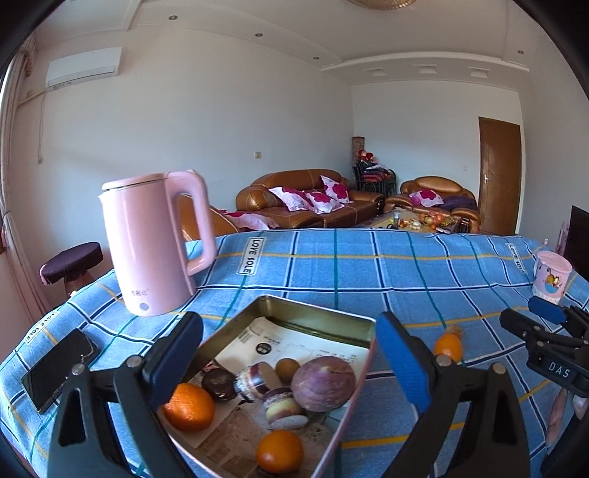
Query: Estimate the distance between the camera and point 334,223. In feet, please. Return JSON.
Result: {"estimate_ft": 7.7}
Query: Find the depth of point 178,111. In feet, please. Return JSON.
Result: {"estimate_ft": 5.9}
Query: In the actual world, point 403,184 is how far from point 152,161? In feet, please. Return JSON.
Result: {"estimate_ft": 12.2}
